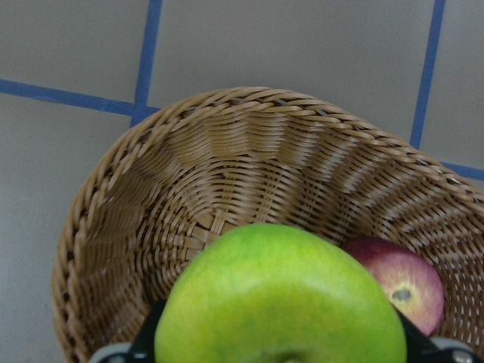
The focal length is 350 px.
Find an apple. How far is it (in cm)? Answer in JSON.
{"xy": [271, 294], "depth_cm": 12.1}
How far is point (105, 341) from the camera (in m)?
0.223
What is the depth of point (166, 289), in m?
0.266
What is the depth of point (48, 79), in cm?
26.1
